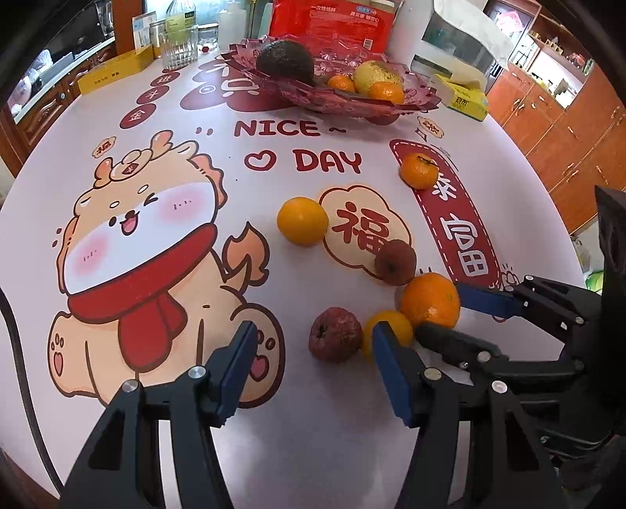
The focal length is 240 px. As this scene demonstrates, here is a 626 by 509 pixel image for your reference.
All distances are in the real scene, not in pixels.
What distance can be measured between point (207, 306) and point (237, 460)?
0.333 ft

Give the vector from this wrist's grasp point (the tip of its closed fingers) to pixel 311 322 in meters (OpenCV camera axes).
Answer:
(0.000, 0.002, 0.020)

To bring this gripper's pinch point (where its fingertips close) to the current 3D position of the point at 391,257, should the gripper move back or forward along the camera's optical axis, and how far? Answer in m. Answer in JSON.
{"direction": "forward", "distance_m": 0.025}

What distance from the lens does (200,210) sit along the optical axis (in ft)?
0.555

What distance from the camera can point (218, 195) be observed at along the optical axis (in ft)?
0.583

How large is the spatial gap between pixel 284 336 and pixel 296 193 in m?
0.113

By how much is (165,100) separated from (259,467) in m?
0.413

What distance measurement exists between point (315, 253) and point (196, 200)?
104 millimetres

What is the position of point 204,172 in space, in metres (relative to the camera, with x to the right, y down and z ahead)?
(-0.093, -0.081, 0.185)

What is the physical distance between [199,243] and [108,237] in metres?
0.088

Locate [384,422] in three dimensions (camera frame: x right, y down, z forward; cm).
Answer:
(4.8, 10.4, 13.0)

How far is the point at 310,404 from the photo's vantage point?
0.424ft

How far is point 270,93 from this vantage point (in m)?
0.259

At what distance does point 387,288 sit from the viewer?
17.0 cm

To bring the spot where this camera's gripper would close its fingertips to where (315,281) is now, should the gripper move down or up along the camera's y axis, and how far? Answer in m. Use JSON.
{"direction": "up", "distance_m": 0.024}

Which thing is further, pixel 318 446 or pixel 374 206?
pixel 374 206

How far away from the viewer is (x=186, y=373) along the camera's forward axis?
7.4 cm

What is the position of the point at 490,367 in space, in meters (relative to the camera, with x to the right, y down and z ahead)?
(0.085, 0.048, 0.084)

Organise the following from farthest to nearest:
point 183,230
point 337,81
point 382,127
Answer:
point 382,127
point 337,81
point 183,230

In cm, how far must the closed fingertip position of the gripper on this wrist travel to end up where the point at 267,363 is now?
3.6

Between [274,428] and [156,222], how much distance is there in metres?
0.169

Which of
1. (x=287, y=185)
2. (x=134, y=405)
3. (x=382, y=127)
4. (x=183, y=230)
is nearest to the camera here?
(x=134, y=405)

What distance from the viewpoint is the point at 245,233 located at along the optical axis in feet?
0.551

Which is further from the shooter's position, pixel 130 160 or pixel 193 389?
pixel 130 160

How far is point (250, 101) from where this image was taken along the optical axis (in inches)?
9.62

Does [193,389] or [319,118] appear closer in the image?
[193,389]

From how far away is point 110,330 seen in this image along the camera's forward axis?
0.392 ft
